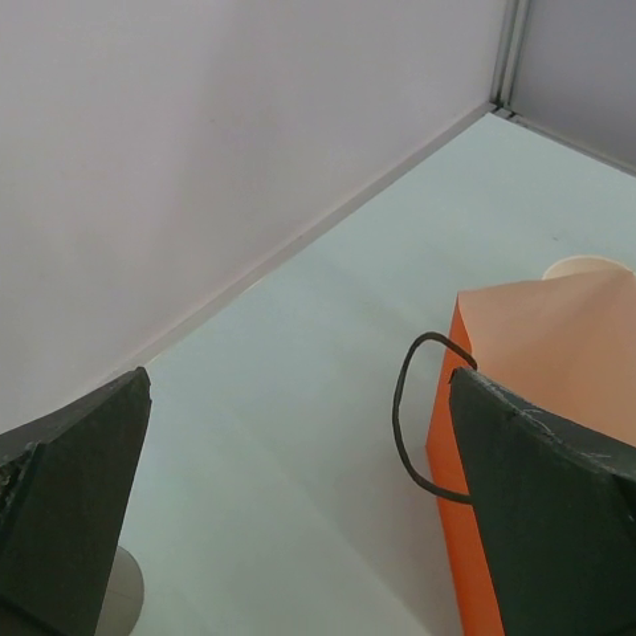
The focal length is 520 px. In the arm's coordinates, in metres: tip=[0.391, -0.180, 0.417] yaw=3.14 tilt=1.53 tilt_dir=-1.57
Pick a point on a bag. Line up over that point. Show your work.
Bag: at (584, 407)
Going straight down, the gripper lands at: (365, 608)
Error right in the image ≈ 0.149 m
Error up in the image ≈ 0.070 m
Image right, in the arm's axes = (cos(yaw), sin(yaw)) = (cos(3.14), sin(3.14)) = (-1.000, 0.002)
Image up, in the arm's axes = (-sin(yaw), cos(yaw)) = (-0.002, -1.000)
Move = error right × image right + error up × image up = 0.149 × (-1.000, 0.002) + 0.070 × (-0.002, -1.000) = (-0.149, -0.070) m
Target = tip + move = (0.391, -0.180) + (-0.149, -0.070) = (0.242, -0.250) m
Distance to move = √((-0.149)² + (-0.070)²) = 0.165 m
Lined up before moving (within 0.02 m)? 0.165 ≥ 0.02, so no
